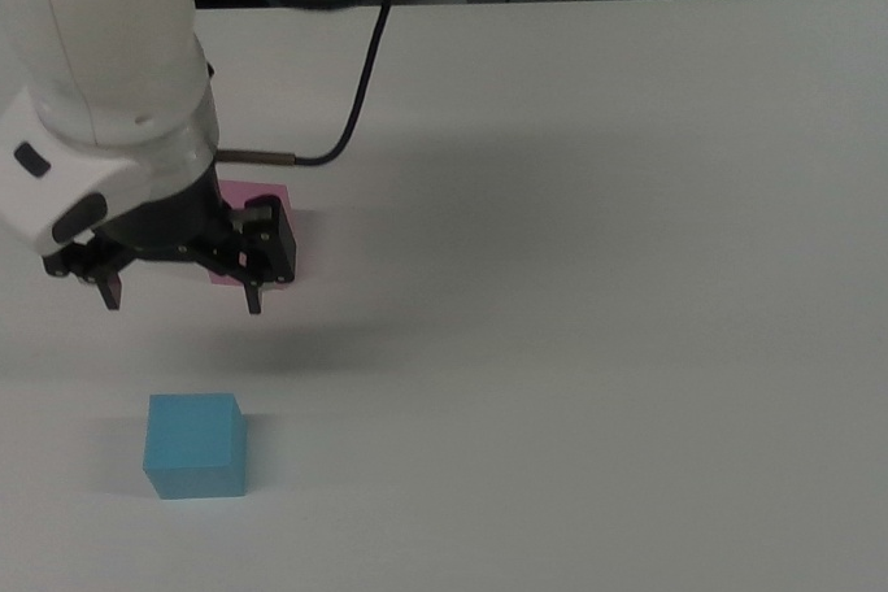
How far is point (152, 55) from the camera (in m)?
0.517
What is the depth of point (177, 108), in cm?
56.0
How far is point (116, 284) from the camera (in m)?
0.763
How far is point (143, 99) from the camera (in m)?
0.540
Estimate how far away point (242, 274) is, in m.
0.727
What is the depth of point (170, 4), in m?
0.506
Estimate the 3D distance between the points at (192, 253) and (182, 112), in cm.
14.1
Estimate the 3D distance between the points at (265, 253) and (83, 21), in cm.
23.3
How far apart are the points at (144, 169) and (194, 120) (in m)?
0.035
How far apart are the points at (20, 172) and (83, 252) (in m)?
0.156
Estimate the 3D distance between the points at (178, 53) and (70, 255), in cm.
23.4
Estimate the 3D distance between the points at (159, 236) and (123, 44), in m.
0.157
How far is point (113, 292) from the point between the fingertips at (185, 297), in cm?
4.6
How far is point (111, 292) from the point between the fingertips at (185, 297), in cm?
4.9
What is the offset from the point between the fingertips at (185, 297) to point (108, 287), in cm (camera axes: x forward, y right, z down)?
-3.2, -4.1, -0.3
